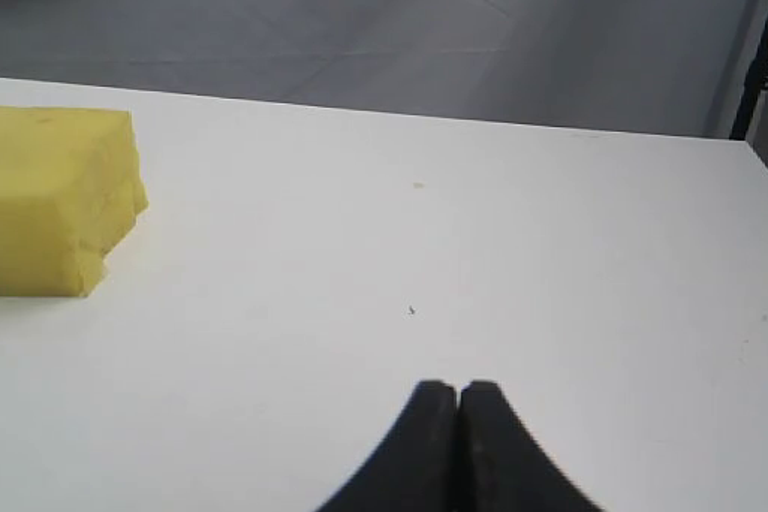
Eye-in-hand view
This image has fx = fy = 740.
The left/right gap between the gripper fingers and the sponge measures 20.4 cm left.
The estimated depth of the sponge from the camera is 38.1 cm.
